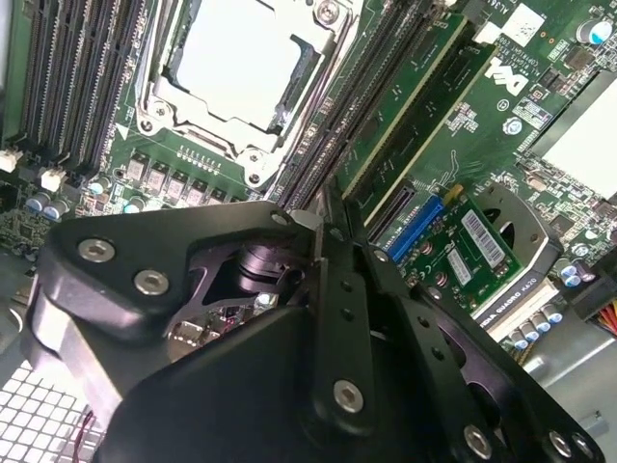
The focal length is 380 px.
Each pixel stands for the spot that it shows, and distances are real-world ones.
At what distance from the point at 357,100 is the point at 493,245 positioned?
0.083m

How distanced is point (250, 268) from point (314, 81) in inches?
3.65

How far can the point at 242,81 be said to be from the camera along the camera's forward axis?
0.530 feet

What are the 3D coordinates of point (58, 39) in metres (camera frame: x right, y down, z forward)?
(-0.105, -0.080, 0.159)

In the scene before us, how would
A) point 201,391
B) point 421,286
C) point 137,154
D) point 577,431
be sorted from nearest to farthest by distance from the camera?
1. point 201,391
2. point 577,431
3. point 421,286
4. point 137,154

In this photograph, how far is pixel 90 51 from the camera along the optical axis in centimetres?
16.1

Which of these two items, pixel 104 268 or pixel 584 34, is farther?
pixel 584 34

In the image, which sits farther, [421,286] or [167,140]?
[167,140]

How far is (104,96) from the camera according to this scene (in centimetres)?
17.2

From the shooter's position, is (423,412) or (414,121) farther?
(414,121)

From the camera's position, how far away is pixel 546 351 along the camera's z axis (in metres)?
0.239

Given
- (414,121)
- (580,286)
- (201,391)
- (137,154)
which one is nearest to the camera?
(201,391)

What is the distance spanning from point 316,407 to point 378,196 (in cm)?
12.2

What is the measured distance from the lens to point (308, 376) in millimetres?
67

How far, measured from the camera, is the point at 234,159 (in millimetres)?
183

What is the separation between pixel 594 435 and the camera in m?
0.199

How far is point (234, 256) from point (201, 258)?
0.065ft

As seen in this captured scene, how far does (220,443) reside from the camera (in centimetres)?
5.5

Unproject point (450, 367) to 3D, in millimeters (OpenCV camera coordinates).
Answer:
(32, 31, 84)

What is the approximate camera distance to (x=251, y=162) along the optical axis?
185 mm

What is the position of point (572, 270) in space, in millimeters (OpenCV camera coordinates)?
(146, 23, 208)

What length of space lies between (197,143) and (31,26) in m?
0.080
